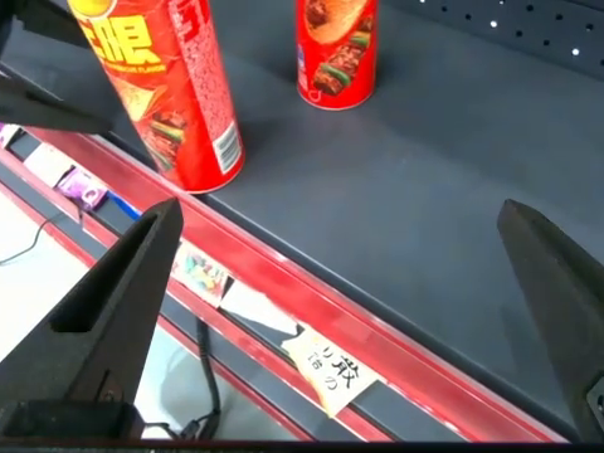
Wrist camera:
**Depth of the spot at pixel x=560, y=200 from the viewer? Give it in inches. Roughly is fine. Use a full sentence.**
From where the picture was taken, the spot at pixel x=560, y=200 is about 11 in away.

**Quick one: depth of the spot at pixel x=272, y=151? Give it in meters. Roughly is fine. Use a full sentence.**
In camera coordinates, the spot at pixel x=272, y=151 has a depth of 0.32 m.

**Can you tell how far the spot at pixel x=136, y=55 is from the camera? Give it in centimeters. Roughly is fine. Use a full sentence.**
The distance from the camera to the spot at pixel x=136, y=55 is 20 cm.

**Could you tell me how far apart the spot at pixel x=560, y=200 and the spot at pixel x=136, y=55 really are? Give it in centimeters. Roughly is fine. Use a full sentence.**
The direct distance between the spot at pixel x=560, y=200 and the spot at pixel x=136, y=55 works out to 28 cm.

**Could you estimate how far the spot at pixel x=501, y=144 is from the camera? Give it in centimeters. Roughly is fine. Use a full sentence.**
From the lens, the spot at pixel x=501, y=144 is about 31 cm away.

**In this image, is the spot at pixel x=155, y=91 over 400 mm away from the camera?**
nope

